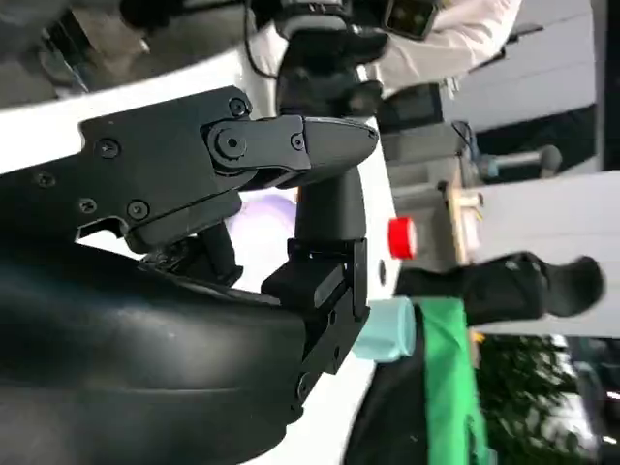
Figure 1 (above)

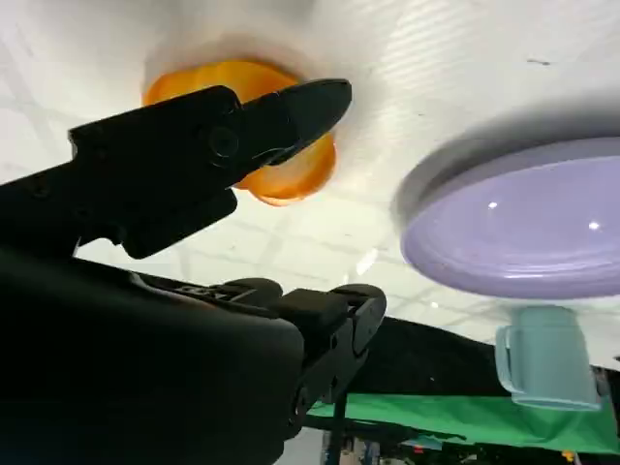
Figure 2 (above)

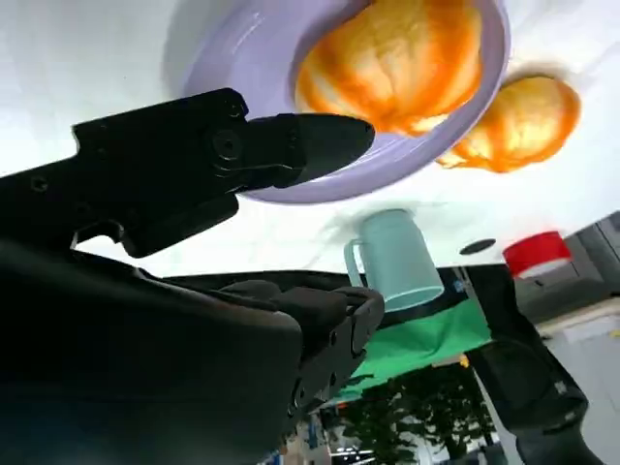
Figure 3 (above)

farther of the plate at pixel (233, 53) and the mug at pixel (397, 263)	The mug.
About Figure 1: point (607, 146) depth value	2.2m.
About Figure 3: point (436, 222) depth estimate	0.5m.
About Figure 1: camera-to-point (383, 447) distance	0.9m.
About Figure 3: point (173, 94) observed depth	0.2m.
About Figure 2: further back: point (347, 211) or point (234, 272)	Point (234, 272).
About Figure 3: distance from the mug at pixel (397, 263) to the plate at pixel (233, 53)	0.3m.
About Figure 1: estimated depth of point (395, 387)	1.0m.
